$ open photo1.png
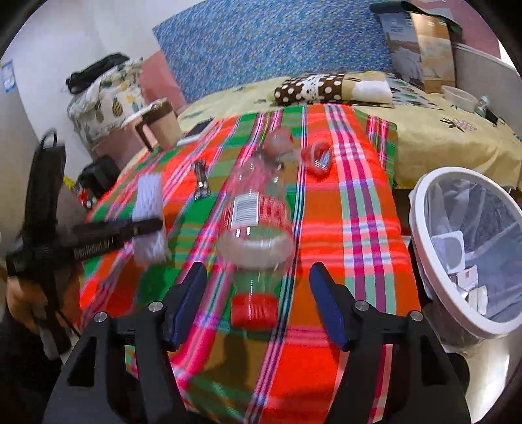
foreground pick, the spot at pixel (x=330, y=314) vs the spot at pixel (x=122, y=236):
spot at pixel (x=330, y=314)
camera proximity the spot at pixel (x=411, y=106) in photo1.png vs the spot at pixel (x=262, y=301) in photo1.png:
spot at pixel (x=262, y=301) in photo1.png
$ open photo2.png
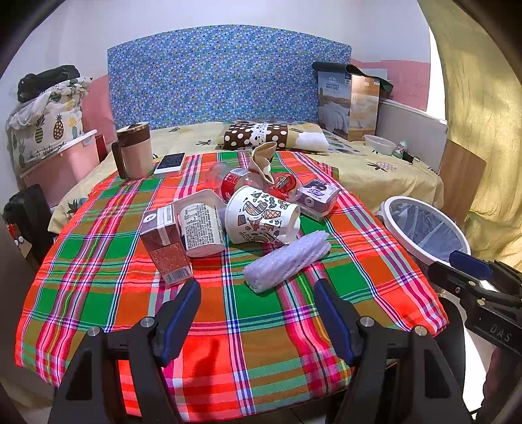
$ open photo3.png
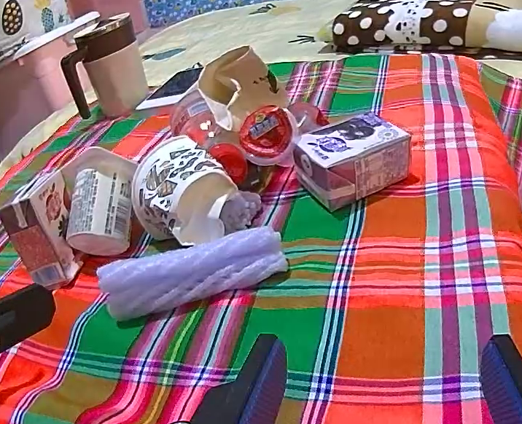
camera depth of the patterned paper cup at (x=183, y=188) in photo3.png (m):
0.259
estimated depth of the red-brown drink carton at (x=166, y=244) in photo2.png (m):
0.173
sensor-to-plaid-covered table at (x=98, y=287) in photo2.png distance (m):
0.182
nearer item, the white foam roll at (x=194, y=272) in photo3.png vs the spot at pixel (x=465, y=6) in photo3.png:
white foam roll at (x=194, y=272) in photo3.png
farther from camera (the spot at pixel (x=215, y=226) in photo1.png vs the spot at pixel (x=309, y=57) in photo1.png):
spot at pixel (x=309, y=57) in photo1.png
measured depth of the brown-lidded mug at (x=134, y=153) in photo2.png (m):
0.380
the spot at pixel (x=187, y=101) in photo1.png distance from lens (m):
1.394
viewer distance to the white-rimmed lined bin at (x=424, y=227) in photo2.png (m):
0.397
